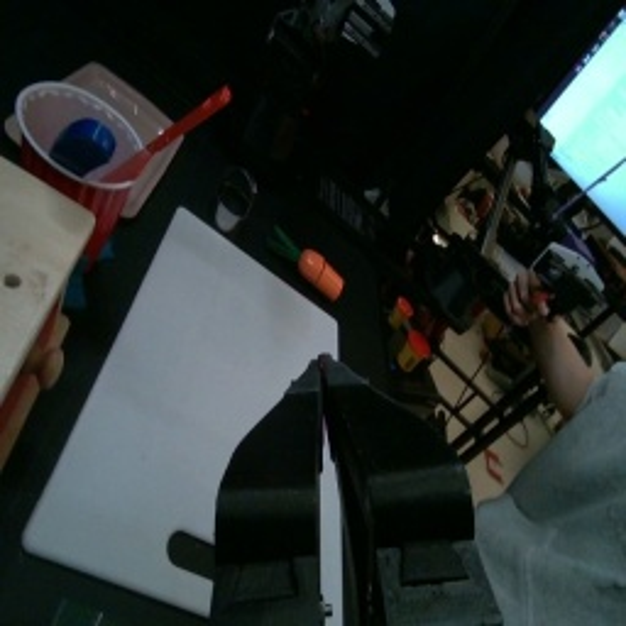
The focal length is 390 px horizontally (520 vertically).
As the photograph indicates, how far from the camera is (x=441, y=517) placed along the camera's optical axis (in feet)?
0.233

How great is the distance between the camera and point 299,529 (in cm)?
7.0

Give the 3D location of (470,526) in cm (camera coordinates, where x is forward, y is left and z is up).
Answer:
(7.2, -2.9, -3.0)

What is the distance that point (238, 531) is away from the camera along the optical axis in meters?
0.070

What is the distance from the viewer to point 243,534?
70mm

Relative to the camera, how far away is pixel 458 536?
0.071m

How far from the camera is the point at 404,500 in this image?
7.1 cm

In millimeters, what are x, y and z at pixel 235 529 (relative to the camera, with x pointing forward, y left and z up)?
(70, 14, -29)

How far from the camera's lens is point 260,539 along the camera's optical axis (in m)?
0.070

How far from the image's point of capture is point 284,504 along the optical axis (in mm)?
71

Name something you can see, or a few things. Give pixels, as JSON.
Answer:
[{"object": "person", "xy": [575, 368]}]
